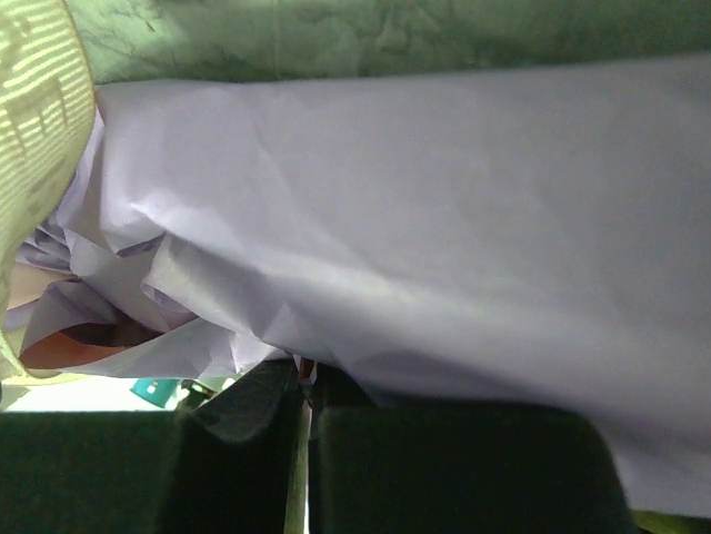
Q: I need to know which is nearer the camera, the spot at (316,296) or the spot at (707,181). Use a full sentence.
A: In this photo, of the spot at (316,296) and the spot at (707,181), the one closer to the camera is the spot at (707,181).
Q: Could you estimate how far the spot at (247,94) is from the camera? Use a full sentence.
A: The spot at (247,94) lies at roughly 95 millimeters from the camera.
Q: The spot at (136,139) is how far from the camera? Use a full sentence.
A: The depth of the spot at (136,139) is 107 millimeters.
